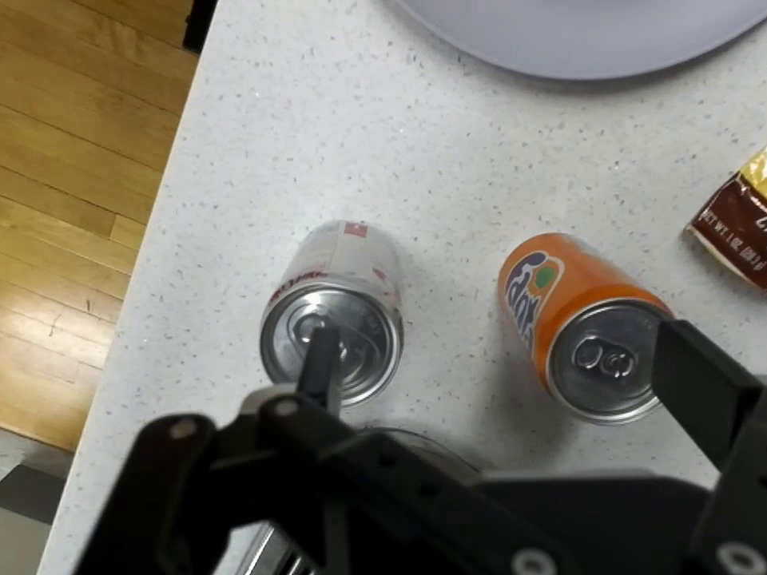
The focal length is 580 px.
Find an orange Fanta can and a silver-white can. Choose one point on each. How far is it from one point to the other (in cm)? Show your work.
Orange Fanta can: pixel (575, 283), depth ≈ 23.6 cm
Silver-white can: pixel (342, 255), depth ≈ 24.2 cm
Offset across the image ≈ 9.6 cm
Depth offset = 24.2 − 23.6 = 0.6 cm
Straight-line distance = √(offset across the image² + depth offset²) = √(9.6² + 0.6²) = 9.6 cm
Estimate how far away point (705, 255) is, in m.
0.32
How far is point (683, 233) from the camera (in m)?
0.32
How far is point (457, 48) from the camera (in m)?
0.27
